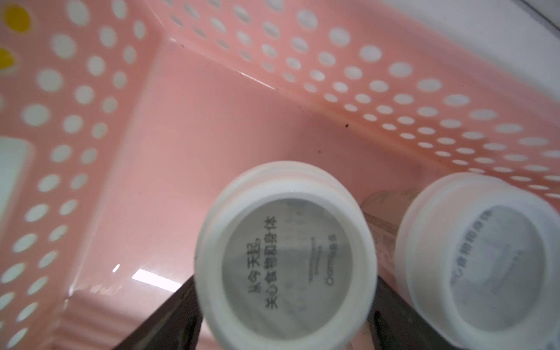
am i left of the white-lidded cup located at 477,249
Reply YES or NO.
YES

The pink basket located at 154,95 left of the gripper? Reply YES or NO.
YES

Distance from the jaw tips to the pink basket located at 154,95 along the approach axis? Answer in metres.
0.082 m

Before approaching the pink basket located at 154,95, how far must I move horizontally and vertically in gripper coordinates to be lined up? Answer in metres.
0.089 m to the left / 0.072 m up

